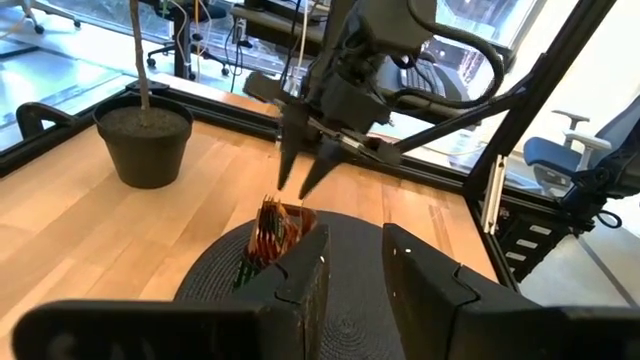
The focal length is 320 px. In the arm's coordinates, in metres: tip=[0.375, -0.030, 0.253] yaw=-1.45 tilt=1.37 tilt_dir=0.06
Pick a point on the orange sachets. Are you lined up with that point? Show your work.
Orange sachets: at (272, 232)
Where the gripper would land, going straight down: below the image
Offset right in the image ~ -0.019 m
Offset up in the image ~ 0.194 m
Image right, in the arm's axes = (cos(yaw), sin(yaw)) = (cos(-1.45), sin(-1.45)) = (0.121, -0.993)
Image up, in the arm's axes = (-sin(yaw), cos(yaw)) = (0.993, 0.121)
Move = offset right * image right + offset up * image up = -0.019 * (0.121, -0.993) + 0.194 * (0.993, 0.121) = (0.190, 0.042) m
Target = tip + move = (0.375, -0.030) + (0.190, 0.042) = (0.565, 0.012) m
Distance to move = sqrt(0.190**2 + 0.042**2) = 0.195 m
Lined up (within 0.02 m)? 0.195 >= 0.02, so no
